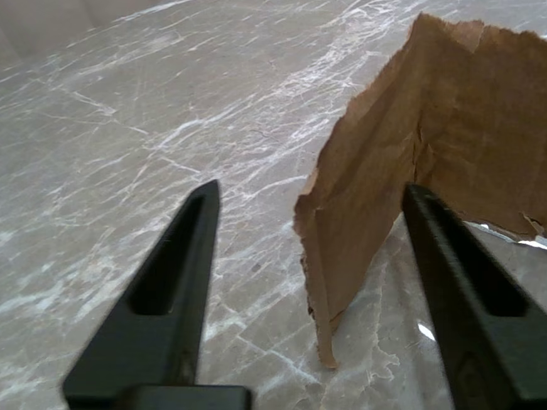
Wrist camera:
Query: In this picture, how far from the camera is pixel (236, 162)?
Result: ~20.7cm
Query: Looking at this photo, would you say pixel (499, 339) is nearer to the camera than pixel (367, 231)?
Result: yes
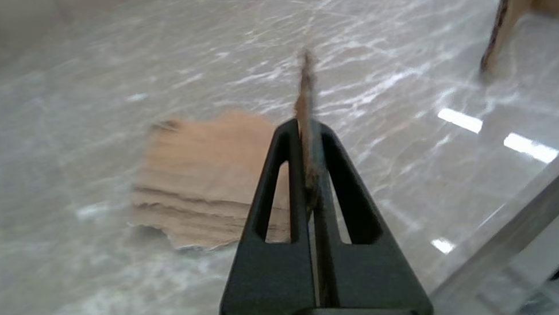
Query: In this picture, how far from the camera is pixel (392, 50)?
Result: ~22.0cm
Query: Looking at this photo, would you say pixel (133, 294) is nearer to the camera than pixel (504, 110)?
Result: yes
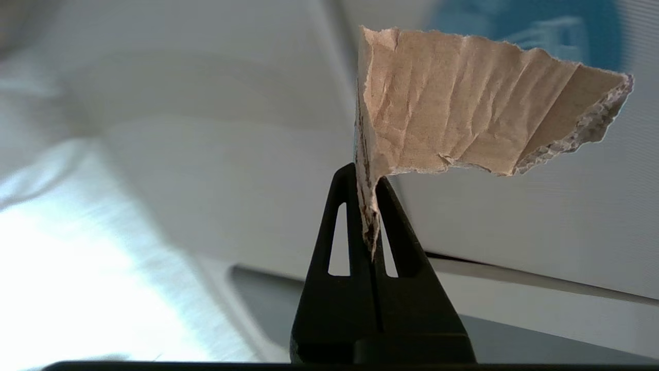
Query: In this picture, how far from the camera is pixel (293, 77)?
Result: ~23.9cm
Query: Looking at this photo, would you say pixel (93, 217) is nearer to the camera than pixel (570, 257)?
Result: no
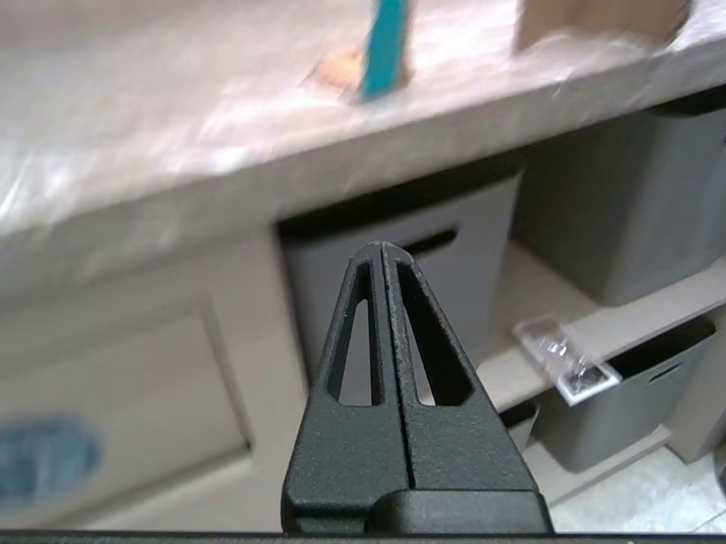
Query: In this picture, how far from the camera is pixel (209, 406)?
Result: ~37.8cm
Query: Looking at this photo, would you say pixel (13, 160) is nearer to the camera than pixel (560, 412)?
Result: yes
